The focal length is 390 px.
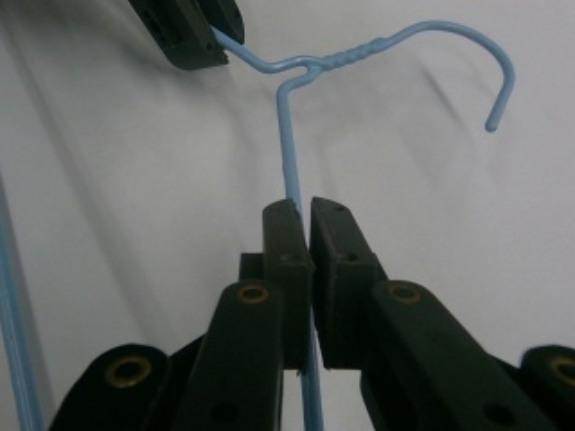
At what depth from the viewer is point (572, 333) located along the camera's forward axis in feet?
0.53

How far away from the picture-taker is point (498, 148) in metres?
0.19

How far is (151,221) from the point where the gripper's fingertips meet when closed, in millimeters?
66

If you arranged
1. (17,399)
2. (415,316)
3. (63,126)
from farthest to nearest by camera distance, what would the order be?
(63,126) → (17,399) → (415,316)

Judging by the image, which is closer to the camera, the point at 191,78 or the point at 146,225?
the point at 146,225

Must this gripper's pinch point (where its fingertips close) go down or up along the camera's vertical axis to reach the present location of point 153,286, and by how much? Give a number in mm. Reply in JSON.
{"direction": "down", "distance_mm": 20}

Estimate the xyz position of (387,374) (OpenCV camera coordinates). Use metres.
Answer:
(0.017, 0.027, 0.067)

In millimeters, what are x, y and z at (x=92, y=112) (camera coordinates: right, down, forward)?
(-82, -44, 160)

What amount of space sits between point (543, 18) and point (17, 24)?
0.27 m

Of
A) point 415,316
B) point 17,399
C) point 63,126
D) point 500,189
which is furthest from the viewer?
point 500,189

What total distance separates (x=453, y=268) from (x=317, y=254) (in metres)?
0.10

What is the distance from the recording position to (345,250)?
0.262 feet

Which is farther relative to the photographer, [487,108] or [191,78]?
[487,108]

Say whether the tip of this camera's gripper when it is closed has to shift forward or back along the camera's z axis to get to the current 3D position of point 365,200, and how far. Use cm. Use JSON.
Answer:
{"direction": "forward", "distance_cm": 5.5}

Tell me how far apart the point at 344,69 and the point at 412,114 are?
0.04 m

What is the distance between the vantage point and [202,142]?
0.538ft

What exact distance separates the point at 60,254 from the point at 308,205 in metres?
0.10

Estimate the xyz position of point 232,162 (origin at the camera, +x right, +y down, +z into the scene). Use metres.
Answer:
(-0.023, -0.022, 0.163)

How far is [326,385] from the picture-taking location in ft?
0.46

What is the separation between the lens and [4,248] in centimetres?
13.6

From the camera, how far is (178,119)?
16.6cm

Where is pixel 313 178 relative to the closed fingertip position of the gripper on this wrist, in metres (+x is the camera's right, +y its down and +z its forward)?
(0.008, -0.022, 0.054)

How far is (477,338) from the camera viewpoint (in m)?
0.15

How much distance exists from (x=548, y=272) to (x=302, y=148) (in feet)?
0.38

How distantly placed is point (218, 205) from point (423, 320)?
0.346 feet

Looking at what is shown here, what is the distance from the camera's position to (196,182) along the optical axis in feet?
0.52

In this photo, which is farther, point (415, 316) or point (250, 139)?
point (250, 139)
